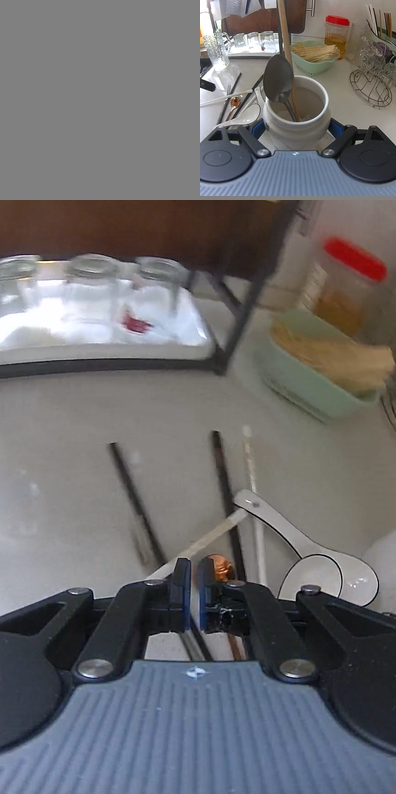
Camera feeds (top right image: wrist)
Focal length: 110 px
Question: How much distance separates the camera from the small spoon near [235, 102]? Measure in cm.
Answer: 25.8

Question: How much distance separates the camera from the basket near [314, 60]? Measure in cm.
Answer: 30.2

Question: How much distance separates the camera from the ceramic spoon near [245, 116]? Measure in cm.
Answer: 23.5

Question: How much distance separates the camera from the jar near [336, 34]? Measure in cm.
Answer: 34.0

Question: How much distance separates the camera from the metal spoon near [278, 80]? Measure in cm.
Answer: 9.6

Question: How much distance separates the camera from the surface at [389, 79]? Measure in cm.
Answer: 27.3

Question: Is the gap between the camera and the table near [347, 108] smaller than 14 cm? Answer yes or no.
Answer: No

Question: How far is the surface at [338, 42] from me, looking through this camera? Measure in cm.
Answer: 35.7

